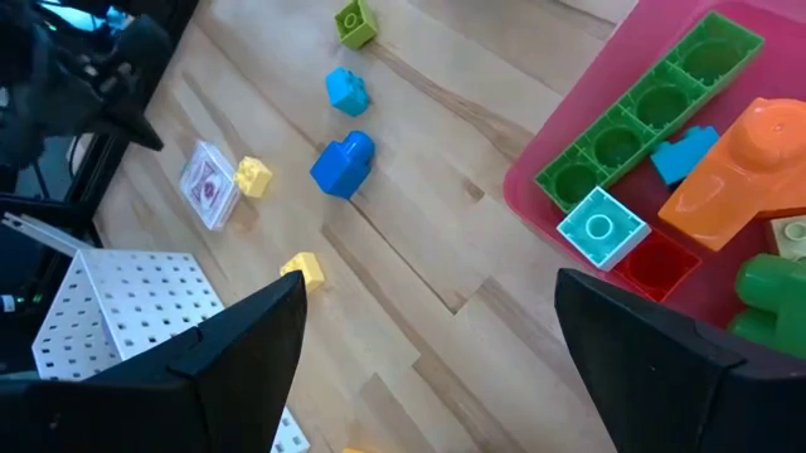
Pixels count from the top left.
<question>If rows were numbered upward starting from the bottom edge, which of the orange plastic block @ (753, 162) or the long green block @ (720, 45) would be in a higher-numbered row?</question>
<answer>the long green block</answer>
<question>If the robot turned its wrist camera as little as possible so that the pink tray @ (661, 19) just slipped out of view, would it turn left or right?</question>
<answer>left</answer>
<question>Sliding a ruler held flat across the picture from its bottom edge upward, which of the long green block @ (720, 45) or the teal block @ (602, 228) does the ruler reach first?</question>
<answer>the teal block</answer>
<question>To bring the teal block @ (602, 228) horizontally closer to the blue block @ (340, 170), is moving it rightward in the image the wrong way?</question>
<answer>yes</answer>
<question>On the horizontal interval spanning the centers of the teal block @ (602, 228) and the blue block @ (340, 170), which end, left or right, is the teal block @ (602, 228) at?</question>
<answer>right</answer>
<question>After a vertical flip (top swapped with bottom), which half of the image would the orange plastic block @ (753, 162) be in, left or right?</question>
<answer>right</answer>
